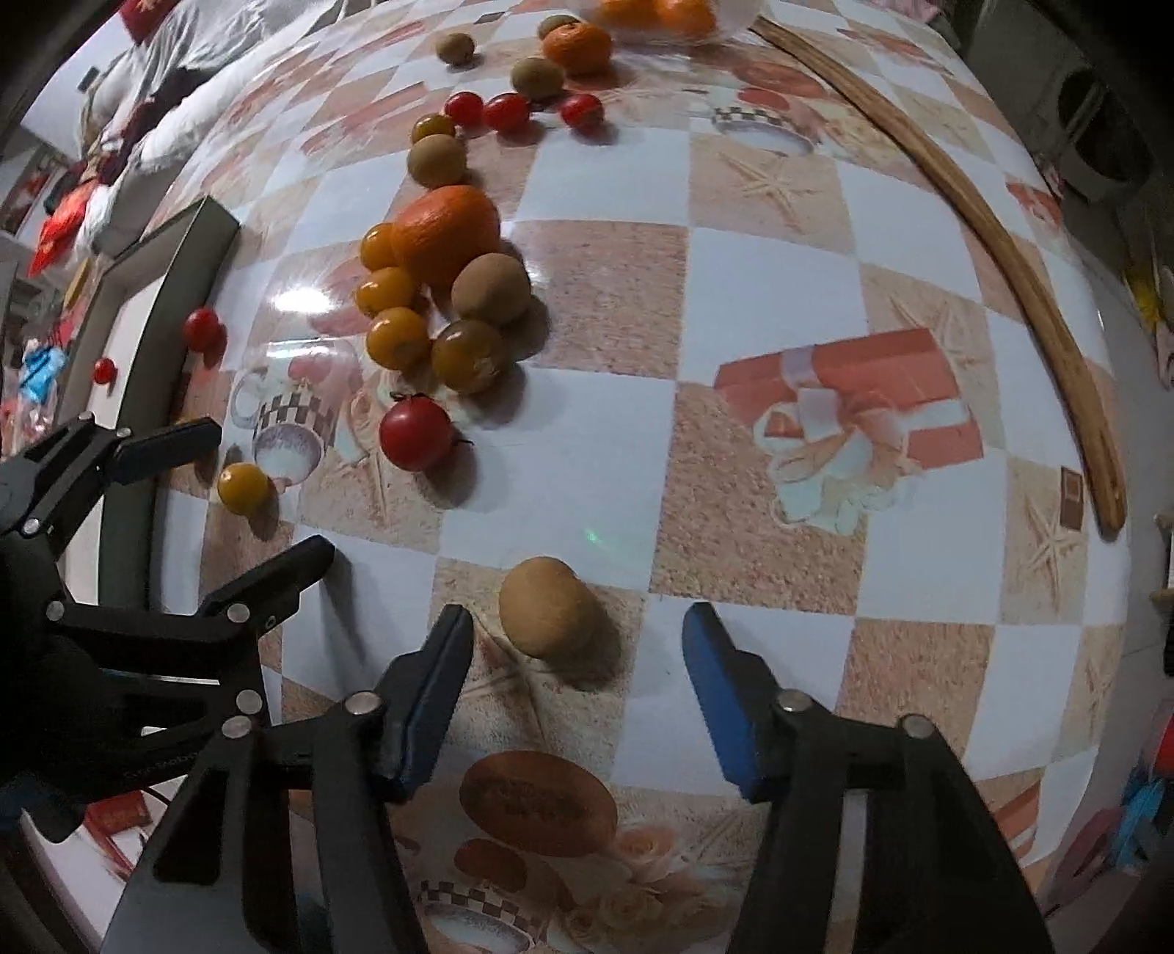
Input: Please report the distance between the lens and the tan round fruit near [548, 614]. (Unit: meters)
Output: 0.106
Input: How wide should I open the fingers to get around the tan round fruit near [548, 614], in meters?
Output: 0.023
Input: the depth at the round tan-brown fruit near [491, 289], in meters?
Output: 0.125
